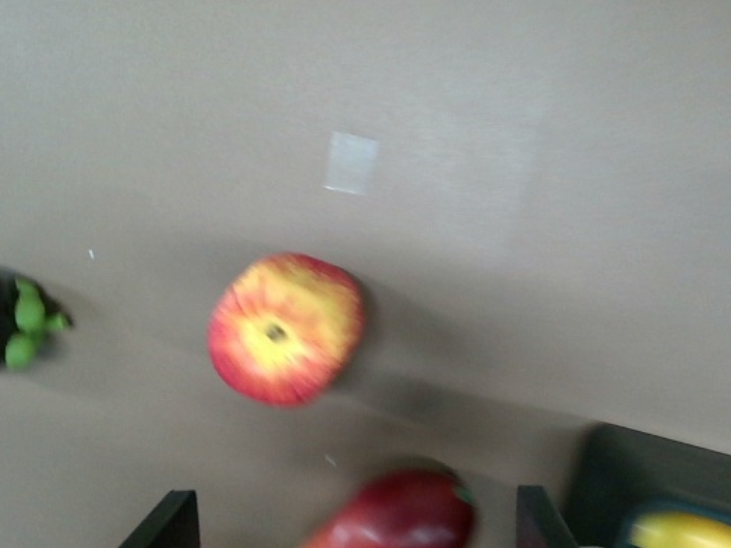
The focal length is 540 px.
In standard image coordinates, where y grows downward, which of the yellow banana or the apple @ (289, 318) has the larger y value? the yellow banana
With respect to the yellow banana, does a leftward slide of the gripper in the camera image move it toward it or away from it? away from it
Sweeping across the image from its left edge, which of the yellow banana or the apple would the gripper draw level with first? the apple
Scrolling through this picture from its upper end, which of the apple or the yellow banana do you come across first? the apple
